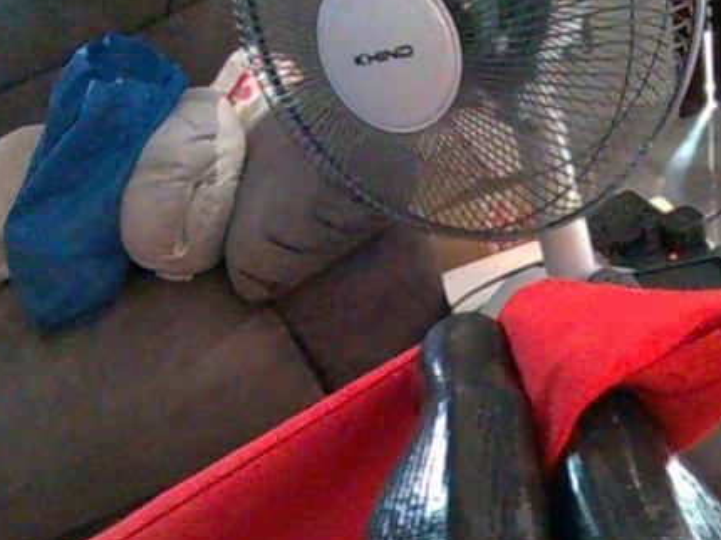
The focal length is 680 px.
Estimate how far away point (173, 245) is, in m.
0.843
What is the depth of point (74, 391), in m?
0.822
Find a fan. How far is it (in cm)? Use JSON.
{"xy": [477, 89], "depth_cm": 45.9}
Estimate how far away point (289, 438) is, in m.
0.094
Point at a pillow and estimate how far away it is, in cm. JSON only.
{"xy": [186, 176], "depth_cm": 81.1}
